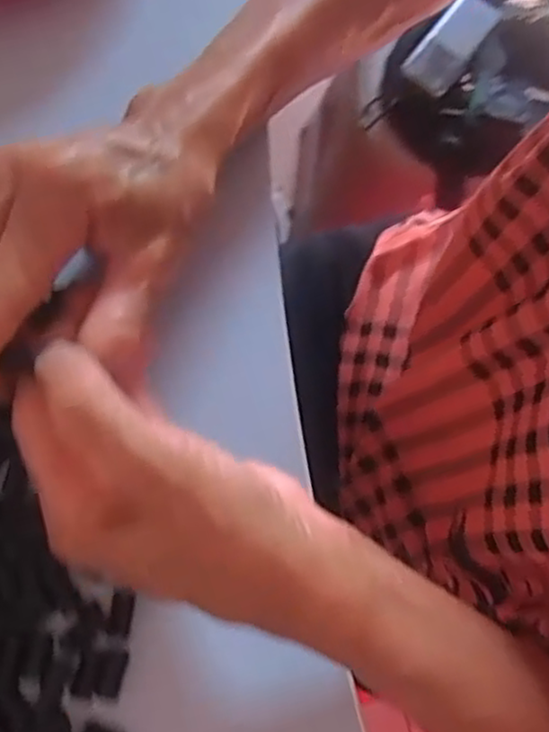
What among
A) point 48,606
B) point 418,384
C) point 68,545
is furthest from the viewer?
point 418,384

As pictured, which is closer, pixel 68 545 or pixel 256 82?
pixel 68 545

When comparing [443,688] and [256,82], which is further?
[256,82]

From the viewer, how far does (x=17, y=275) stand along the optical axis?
21.8 centimetres

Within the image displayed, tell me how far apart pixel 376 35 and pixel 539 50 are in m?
0.54

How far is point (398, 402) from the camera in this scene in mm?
386

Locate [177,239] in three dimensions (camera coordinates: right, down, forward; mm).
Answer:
(-36, -45, 257)

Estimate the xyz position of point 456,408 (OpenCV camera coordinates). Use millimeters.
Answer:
(82, 21, 350)

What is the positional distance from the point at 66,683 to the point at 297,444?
5.23 inches

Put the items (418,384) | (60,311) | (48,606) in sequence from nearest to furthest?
(60,311), (48,606), (418,384)

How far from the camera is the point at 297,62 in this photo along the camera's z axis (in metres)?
0.32

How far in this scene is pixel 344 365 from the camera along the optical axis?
1.466 feet

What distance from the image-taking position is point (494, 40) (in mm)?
793

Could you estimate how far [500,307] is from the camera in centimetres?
34.2

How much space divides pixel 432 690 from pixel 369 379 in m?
0.22

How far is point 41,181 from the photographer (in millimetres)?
222

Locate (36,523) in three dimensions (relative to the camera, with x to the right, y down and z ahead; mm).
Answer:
(-96, 64, 276)

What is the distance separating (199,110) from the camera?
10.99 inches

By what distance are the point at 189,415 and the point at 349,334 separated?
0.17 meters

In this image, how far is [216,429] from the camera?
1.023 feet

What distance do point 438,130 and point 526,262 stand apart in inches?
20.64

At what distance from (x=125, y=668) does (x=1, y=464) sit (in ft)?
0.31

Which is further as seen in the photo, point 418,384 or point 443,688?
point 418,384
